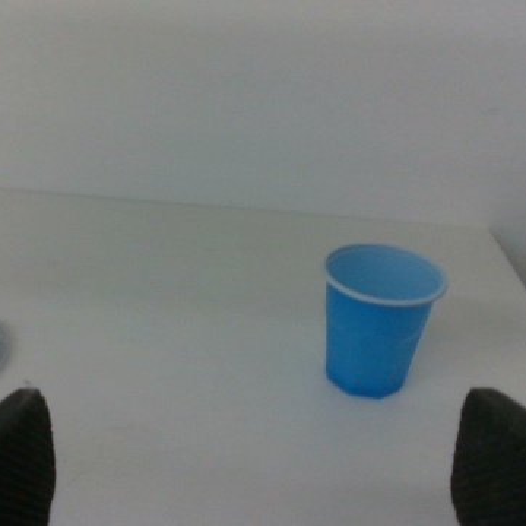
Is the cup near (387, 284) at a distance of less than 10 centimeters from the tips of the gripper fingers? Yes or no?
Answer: No.
